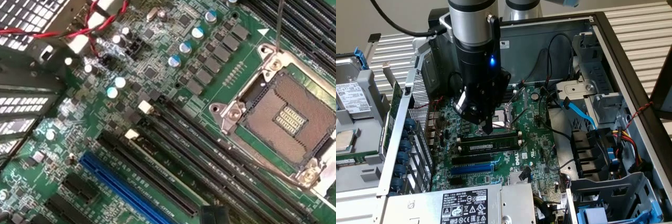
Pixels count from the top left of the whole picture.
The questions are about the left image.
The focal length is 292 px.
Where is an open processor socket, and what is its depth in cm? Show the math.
Pixel: (291, 118)
Edges: (258, 161), (325, 81)
Span in pixels = sqrt((325 - 258)^2 + (161 - 81)^2) = 104 px
True span: about 7.7 cm
Distance from the camera = focal length * true span / span in pixels = 292 * 7.7 / 104 = 21.6 cm
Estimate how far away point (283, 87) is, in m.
0.212
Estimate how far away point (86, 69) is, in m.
0.205
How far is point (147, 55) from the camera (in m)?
0.217
